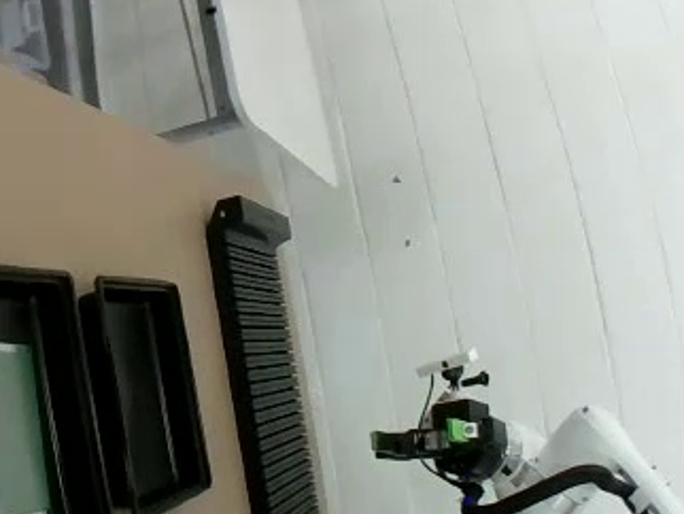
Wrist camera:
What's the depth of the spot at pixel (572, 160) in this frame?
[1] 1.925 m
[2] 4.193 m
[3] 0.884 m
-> 1
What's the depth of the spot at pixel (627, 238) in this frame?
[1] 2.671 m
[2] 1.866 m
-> 2
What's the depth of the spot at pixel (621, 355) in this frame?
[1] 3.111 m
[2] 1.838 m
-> 2
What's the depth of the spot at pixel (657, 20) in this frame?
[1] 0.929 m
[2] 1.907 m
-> 2
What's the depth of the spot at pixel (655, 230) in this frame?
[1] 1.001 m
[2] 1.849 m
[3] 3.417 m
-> 2
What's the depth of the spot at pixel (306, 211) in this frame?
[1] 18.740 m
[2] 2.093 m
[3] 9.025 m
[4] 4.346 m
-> 2
